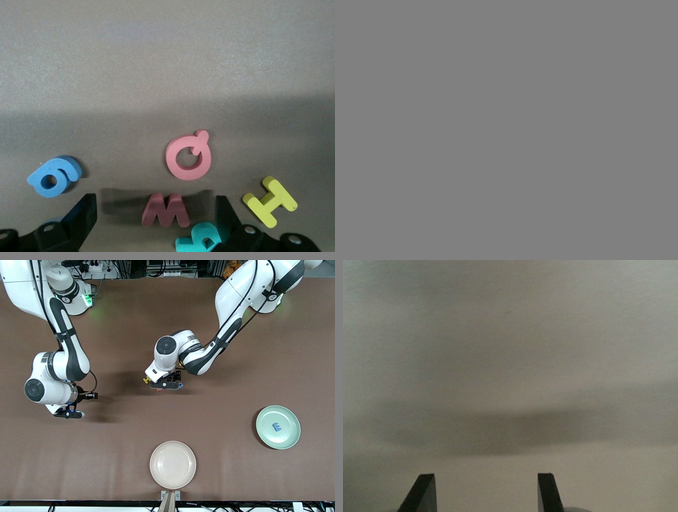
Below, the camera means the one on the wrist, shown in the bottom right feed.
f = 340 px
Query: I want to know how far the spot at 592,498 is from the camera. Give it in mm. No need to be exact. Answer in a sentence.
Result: The spot at 592,498 sits about 225 millimeters away.
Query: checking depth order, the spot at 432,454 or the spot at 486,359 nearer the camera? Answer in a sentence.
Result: The spot at 486,359 is in front.
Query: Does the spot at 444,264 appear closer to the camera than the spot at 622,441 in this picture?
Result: yes
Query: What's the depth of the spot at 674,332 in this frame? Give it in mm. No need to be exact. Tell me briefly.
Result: Estimated at 176 millimeters.
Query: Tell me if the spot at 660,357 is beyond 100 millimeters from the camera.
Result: yes
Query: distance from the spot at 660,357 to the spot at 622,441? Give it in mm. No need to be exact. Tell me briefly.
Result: Just about 55 millimeters.
